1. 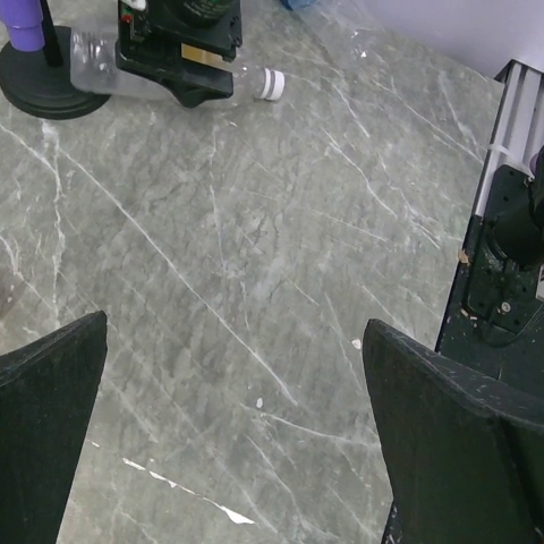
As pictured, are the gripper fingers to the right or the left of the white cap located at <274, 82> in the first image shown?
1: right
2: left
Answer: 2
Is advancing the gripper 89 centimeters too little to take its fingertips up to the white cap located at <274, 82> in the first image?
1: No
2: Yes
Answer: 1
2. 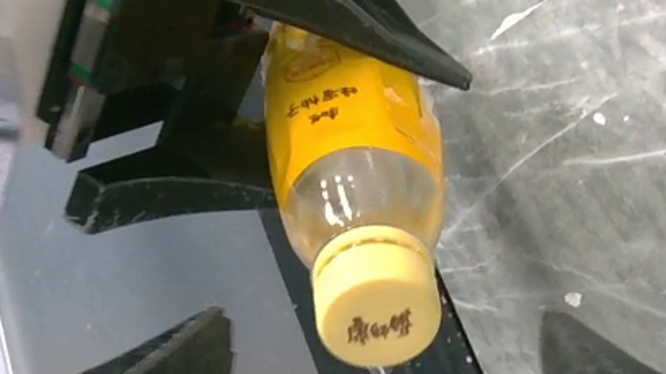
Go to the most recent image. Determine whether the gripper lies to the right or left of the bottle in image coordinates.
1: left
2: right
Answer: 2
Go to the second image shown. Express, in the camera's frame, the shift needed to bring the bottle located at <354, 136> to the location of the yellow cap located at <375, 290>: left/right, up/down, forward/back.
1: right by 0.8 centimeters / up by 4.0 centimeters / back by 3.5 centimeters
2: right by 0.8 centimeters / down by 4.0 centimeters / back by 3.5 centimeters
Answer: 2
